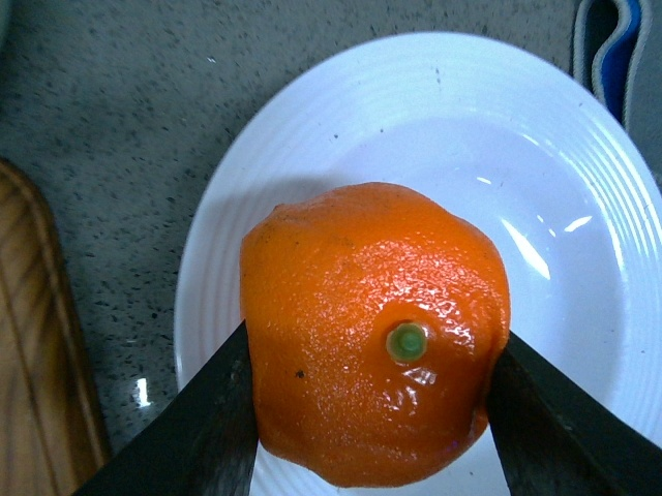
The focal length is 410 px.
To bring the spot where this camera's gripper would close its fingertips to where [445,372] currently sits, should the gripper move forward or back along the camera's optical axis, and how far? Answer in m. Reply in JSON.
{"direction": "back", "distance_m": 0.019}

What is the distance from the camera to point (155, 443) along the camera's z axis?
6.1 cm

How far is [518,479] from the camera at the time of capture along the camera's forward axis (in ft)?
0.27

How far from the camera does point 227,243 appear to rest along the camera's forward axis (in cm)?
13.5

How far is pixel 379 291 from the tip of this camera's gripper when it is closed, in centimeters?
2.3

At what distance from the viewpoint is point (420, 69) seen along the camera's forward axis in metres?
0.16

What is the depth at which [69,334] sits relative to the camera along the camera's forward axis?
0.470ft

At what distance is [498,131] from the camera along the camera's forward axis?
178mm

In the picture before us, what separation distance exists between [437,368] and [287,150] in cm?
9.3

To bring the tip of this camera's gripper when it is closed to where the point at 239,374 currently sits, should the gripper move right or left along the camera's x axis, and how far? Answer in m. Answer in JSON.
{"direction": "left", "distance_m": 0.027}

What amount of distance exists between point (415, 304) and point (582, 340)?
0.472ft

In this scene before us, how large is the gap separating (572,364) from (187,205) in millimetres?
181

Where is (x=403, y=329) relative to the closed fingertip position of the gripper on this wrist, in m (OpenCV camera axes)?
(0.004, -0.004, -0.021)

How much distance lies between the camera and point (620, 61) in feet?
0.73

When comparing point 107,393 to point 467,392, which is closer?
point 467,392

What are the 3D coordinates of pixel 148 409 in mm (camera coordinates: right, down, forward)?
(-68, 58, 154)

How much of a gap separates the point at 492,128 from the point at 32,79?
183mm

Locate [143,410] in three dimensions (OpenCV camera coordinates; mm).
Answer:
(-70, 59, 153)

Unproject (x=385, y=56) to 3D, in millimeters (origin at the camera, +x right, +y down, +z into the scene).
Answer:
(21, -76, 158)

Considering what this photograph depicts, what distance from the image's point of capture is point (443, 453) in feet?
0.28

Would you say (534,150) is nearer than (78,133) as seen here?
No

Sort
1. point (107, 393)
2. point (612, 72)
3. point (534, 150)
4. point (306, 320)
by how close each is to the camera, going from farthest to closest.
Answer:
point (612, 72) → point (534, 150) → point (107, 393) → point (306, 320)

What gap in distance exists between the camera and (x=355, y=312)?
0.08 m

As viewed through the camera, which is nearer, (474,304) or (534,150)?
(474,304)

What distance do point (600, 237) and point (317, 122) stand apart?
135mm

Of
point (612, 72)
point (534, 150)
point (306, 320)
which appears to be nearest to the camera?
point (306, 320)

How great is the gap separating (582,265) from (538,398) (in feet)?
0.45
